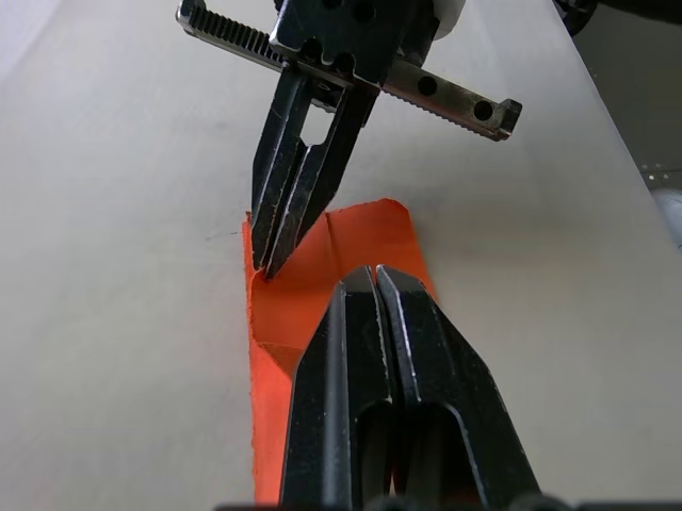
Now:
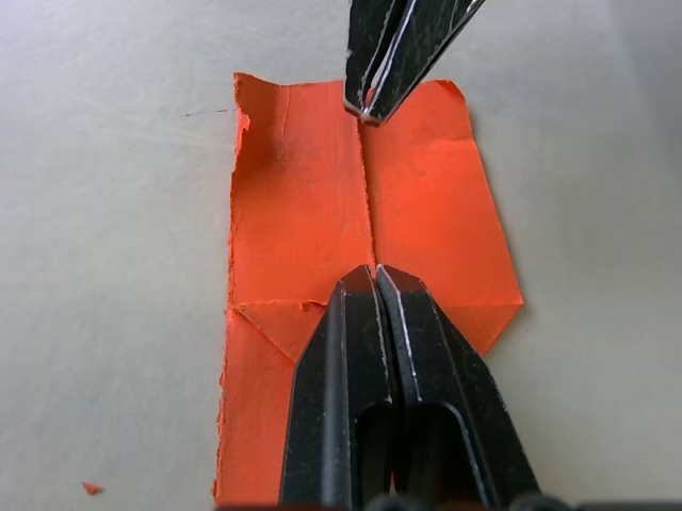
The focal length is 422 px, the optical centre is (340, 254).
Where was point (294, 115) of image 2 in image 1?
hidden
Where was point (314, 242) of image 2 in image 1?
hidden
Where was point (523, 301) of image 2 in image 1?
hidden
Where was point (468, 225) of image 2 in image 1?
hidden
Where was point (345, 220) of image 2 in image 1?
hidden
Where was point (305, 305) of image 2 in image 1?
hidden
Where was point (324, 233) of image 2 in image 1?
hidden
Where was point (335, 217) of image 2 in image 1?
hidden
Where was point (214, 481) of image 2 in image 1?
out of view
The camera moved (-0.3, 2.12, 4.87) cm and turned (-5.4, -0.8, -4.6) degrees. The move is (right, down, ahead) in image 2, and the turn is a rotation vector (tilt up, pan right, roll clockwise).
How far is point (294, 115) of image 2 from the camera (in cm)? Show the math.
Same point in image 1: hidden, so can't triangulate
Estimated depth ~ 12.6 cm
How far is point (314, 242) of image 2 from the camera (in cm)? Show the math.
Same point in image 1: hidden, so can't triangulate
Estimated depth ~ 10.8 cm
